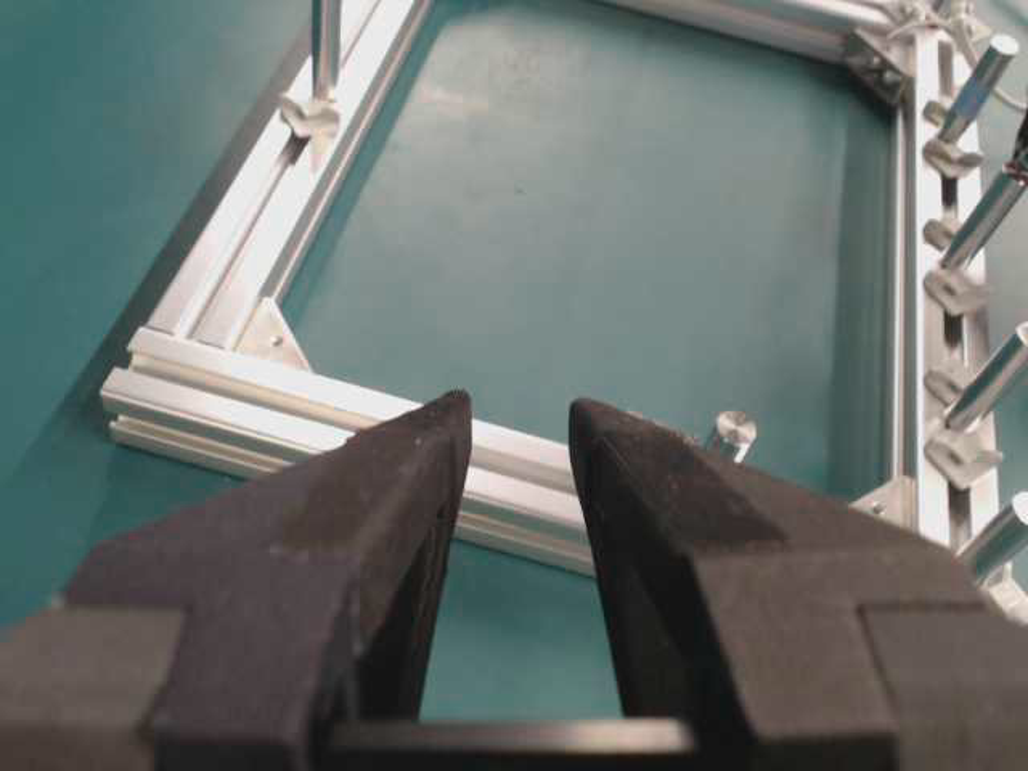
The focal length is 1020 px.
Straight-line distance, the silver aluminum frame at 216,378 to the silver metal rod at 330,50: 15.2cm.
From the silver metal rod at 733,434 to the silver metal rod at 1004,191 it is 17.2cm.
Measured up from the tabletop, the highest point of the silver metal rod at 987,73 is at 8.3cm.
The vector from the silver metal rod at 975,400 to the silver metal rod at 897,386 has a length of 4.6cm.
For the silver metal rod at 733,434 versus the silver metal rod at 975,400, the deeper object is the silver metal rod at 975,400.
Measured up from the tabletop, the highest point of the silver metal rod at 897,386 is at 1.7cm.
